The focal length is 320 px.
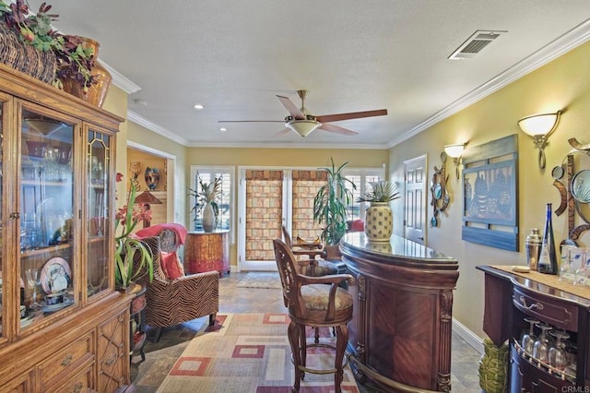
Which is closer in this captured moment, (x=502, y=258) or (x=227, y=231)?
(x=502, y=258)

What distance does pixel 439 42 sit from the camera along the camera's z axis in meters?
2.21

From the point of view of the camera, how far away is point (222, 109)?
3928 mm

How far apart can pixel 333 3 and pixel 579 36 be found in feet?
5.31

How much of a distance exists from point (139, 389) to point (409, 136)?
479 cm

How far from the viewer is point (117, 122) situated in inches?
86.4

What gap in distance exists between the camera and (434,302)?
83.6 inches

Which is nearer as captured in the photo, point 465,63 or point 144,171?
point 465,63

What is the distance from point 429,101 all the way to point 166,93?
2.83 meters

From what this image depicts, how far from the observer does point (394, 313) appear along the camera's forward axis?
7.49ft

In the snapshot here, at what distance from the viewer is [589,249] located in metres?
1.86

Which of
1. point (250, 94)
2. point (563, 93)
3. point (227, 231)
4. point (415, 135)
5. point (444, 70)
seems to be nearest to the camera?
point (563, 93)

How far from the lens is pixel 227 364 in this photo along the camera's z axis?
287 cm

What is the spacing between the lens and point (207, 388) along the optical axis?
8.21ft

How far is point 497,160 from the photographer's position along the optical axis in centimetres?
293

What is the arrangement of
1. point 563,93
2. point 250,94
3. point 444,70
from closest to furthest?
1. point 563,93
2. point 444,70
3. point 250,94

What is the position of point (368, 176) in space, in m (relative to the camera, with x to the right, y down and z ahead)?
(1.48, -0.40, 6.50)

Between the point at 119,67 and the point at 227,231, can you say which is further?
the point at 227,231

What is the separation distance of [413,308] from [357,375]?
2.87 ft

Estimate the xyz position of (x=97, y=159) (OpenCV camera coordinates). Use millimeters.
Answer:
(-1252, -236, 2035)

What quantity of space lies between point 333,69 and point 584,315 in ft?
7.37

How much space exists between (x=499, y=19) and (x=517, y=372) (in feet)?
7.00

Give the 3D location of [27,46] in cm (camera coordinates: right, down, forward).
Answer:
(-120, -67, 144)
